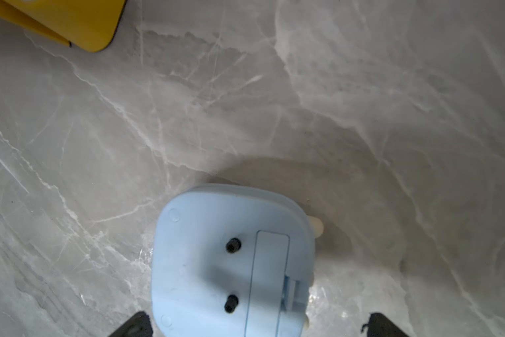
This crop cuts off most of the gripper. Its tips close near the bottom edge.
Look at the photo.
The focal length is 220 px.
[request] With depth held fixed, what translation aligns the gripper with the rectangular battery cover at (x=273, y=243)?
[reply] I'd say 0.3 inches to the right and 0.7 inches up.
[request] what's the forward distance to the rectangular battery cover from the fingertips along the gripper's pointing direction
[reply] I'd say 1.2 inches.
